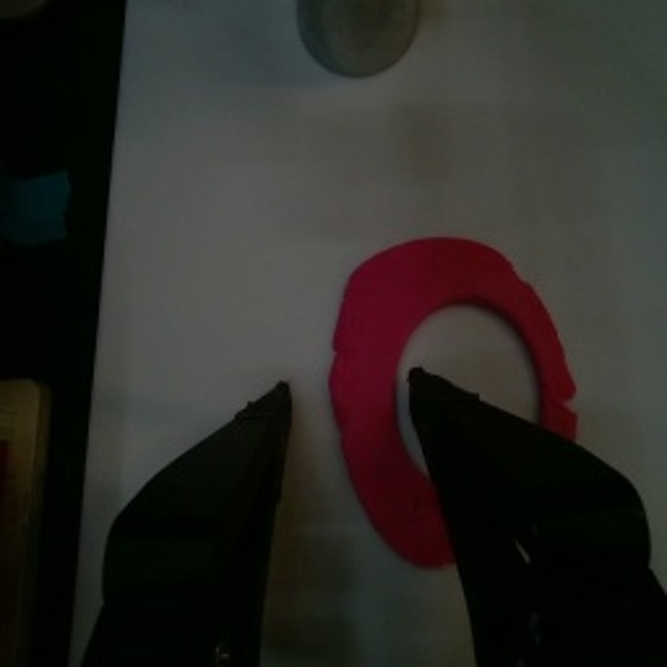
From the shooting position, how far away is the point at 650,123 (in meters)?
0.17

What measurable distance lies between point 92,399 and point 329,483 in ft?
0.29

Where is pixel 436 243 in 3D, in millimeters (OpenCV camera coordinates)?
(38, -27, 155)

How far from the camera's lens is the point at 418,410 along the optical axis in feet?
0.45

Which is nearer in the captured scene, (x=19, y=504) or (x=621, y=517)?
(x=621, y=517)

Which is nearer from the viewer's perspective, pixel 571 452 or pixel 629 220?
pixel 571 452

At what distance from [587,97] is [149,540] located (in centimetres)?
19.7

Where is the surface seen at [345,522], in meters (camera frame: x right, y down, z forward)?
(0.003, 0.048, 0.141)

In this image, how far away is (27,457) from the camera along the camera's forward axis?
138 millimetres

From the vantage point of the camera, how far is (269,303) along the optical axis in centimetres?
15.3

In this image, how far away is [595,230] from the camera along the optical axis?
0.519 feet

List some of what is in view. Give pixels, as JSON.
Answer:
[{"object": "red dough ring", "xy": [379, 326]}]

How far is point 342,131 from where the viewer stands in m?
0.17

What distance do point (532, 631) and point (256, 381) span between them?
0.10 metres

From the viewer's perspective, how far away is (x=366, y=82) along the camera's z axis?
168 mm

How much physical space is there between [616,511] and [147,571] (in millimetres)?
83

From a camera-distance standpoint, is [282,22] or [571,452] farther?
[282,22]

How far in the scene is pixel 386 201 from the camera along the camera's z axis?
0.16 metres
